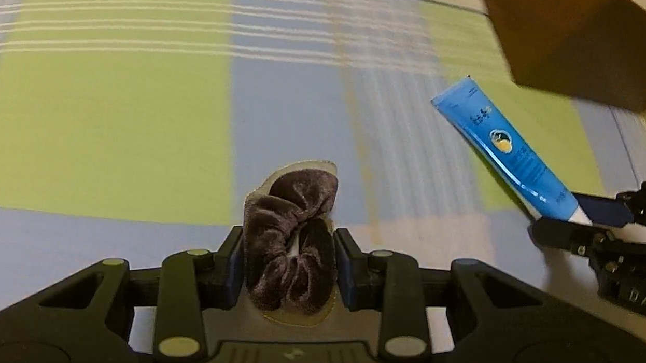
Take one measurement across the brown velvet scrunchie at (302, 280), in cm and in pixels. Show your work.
True span: about 5.0 cm
Edges: (288, 306), (291, 171)
Span in the image = sqrt((291 - 288)^2 + (306 - 171)^2) = 135 px
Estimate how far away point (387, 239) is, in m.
0.19
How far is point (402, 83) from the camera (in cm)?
24.0
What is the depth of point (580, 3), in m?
0.20
